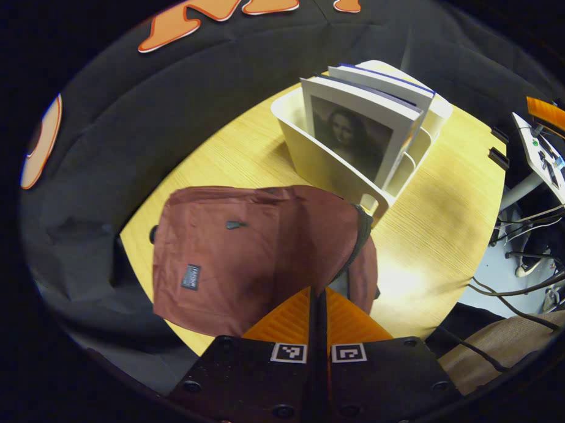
**Question:** What's the distance from my viewpoint to the point at (283, 226), in centimetres?
**Answer:** Around 30.8 centimeters.

**Question:** What depth would a depth sensor at the camera report for the point at (287, 341), in centimetres?
**Answer:** Around 7.8 centimeters.

**Question:** Find which of the point at (359, 99) and the point at (216, 188) lies farther from the camera.
**Answer:** The point at (216, 188).

**Question:** How far away does the point at (442, 125) sit from the point where this was shot, in centimetres?
**Answer:** Around 27.7 centimeters.

**Question:** what is distance of the point at (195, 148) to the camera
Measure in centimetres.
**Answer:** Around 48.9 centimeters.

